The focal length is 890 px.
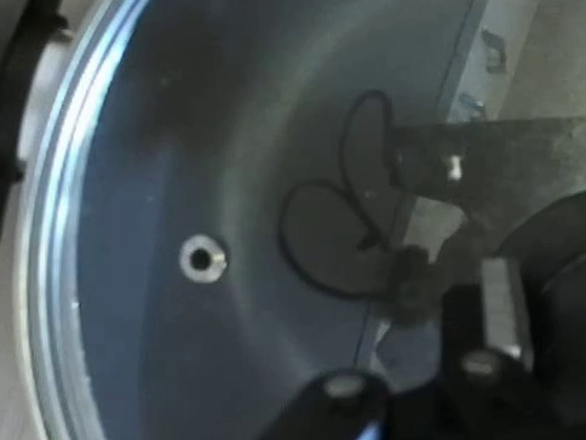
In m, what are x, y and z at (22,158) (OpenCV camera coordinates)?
(-0.063, -0.015, 0.232)

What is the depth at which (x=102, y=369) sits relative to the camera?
21.7 cm

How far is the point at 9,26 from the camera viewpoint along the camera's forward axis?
8.76 inches

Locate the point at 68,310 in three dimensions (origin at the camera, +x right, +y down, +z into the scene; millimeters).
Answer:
(-49, 20, 215)

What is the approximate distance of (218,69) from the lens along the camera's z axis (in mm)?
212

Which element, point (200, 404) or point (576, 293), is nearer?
point (576, 293)

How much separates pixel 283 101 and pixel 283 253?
0.036m

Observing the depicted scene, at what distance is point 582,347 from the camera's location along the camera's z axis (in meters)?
0.149

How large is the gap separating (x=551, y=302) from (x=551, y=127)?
6.1 cm

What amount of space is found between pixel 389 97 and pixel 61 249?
81 mm

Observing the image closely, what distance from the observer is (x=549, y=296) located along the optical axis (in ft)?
0.511

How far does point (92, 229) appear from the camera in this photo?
21.5 centimetres

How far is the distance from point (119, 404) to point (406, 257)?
0.243 ft

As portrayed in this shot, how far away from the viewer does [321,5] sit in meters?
0.209

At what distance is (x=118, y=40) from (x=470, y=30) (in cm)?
7.9

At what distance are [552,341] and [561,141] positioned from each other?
0.216 feet

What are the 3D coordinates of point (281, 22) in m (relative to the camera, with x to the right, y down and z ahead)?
(-0.002, -0.046, 0.210)

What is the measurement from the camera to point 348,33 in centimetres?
21.0

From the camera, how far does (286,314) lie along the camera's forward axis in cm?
21.9
